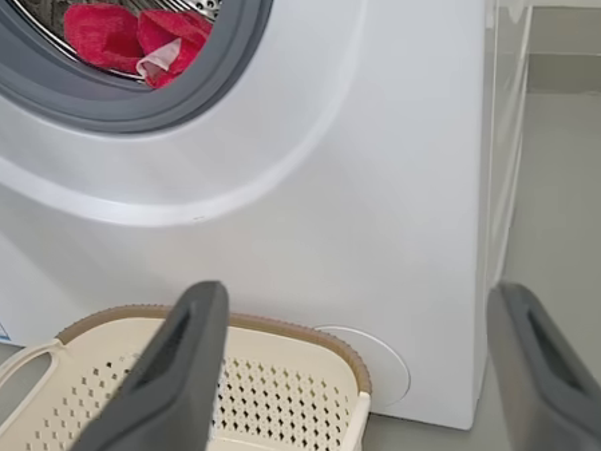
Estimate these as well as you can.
What's the depth to the spot at [244, 146]? Give it in metres. A rough figure will do.
Answer: 0.51 m
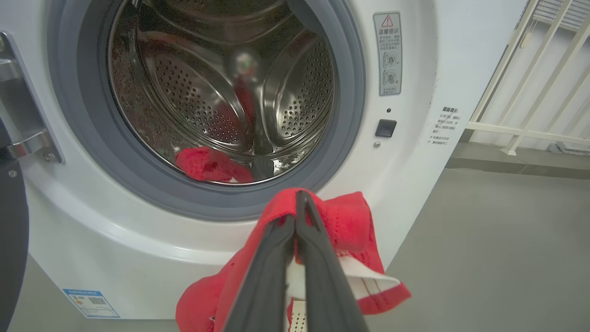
What's the depth to the spot at [453, 269]? Give it in metres. A rough figure will do.
Answer: 0.68 m
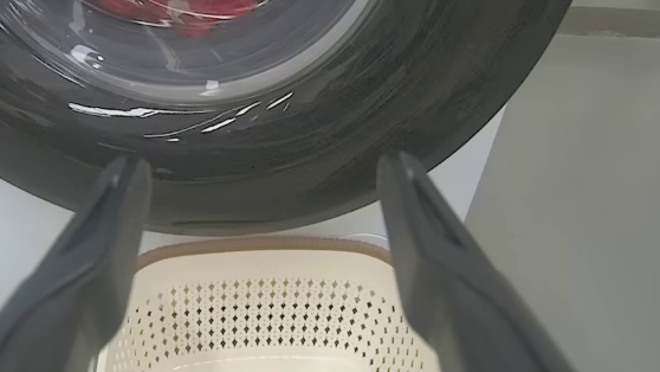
What's the depth to the spot at [290, 289]? Give it in metres. A rough figure will do.
Answer: 0.63 m
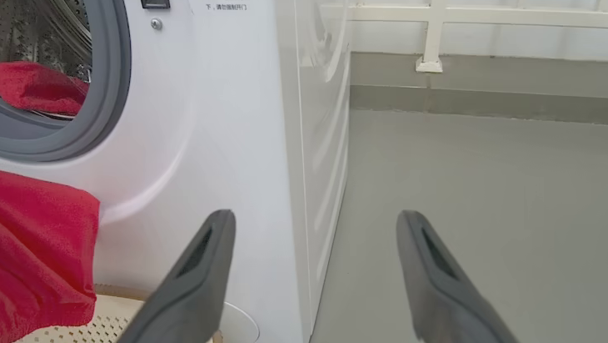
What's the depth to the white railing near [562, 18]? Give it in metres. A rough figure will do.
Answer: 1.06 m
